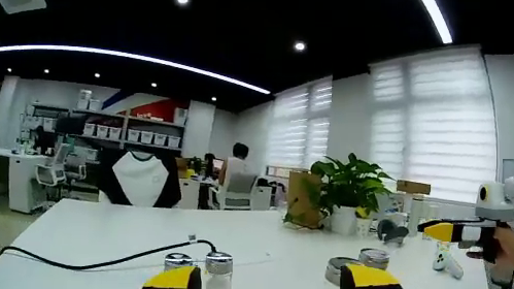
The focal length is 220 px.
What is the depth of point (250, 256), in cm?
55.4
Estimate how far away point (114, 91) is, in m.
3.949
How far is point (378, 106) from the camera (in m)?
2.528
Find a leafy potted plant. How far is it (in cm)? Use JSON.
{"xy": [351, 186], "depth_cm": 89.8}
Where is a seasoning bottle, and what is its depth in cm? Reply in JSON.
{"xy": [218, 274], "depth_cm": 30.2}
